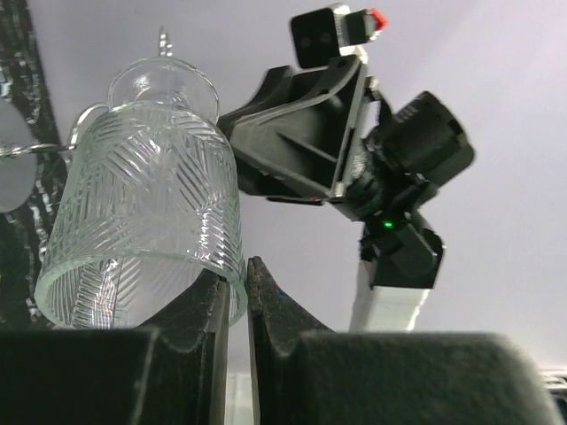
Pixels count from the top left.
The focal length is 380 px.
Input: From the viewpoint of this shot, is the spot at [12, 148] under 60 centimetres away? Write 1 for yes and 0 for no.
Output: 1
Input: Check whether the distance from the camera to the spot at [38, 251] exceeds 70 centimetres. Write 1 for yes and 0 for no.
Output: 0
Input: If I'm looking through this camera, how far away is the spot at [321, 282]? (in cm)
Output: 74.1 centimetres.
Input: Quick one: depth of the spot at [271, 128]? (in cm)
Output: 21.5 centimetres.
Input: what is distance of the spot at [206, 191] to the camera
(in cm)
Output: 13.1 centimetres.
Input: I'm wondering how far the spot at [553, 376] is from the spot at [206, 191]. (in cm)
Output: 96.5 centimetres.
